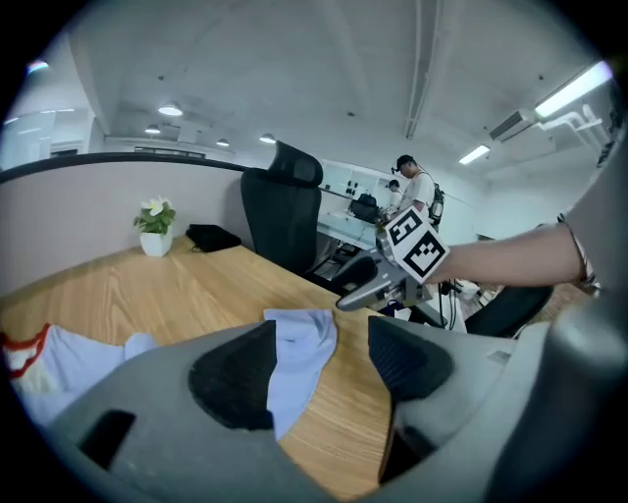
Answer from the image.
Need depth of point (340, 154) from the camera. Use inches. Maybe 170.4 inches.
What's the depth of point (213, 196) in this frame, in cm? Close to 46.1 centimetres.
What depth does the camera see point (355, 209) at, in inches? Maybe 97.6 inches.
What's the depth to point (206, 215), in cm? Around 46.2 centimetres.
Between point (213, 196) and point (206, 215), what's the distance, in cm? Best guess: 7.4 centimetres.
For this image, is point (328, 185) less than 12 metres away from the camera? Yes
